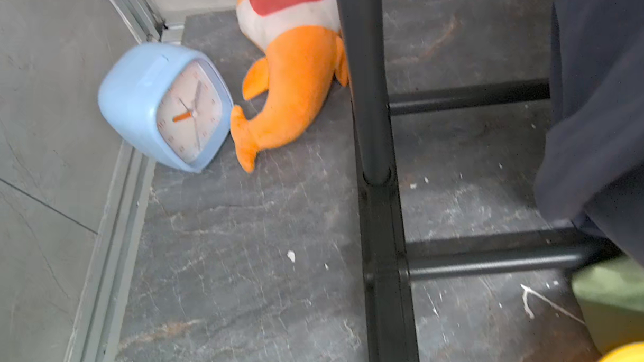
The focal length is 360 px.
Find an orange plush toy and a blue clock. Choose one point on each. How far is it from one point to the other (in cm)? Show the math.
Orange plush toy: at (288, 17), depth ≈ 33.5 cm
Blue clock: at (165, 101), depth ≈ 30.0 cm
Gap across the image ≈ 12.9 cm
Depth gap = 33.5 − 30.0 = 3.5 cm
Distance = √(gap across the image² + depth gap²) = √(12.9² + 3.5²) = 13.4 cm
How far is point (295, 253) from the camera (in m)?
0.321
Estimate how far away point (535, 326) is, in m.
0.280
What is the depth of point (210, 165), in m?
0.367
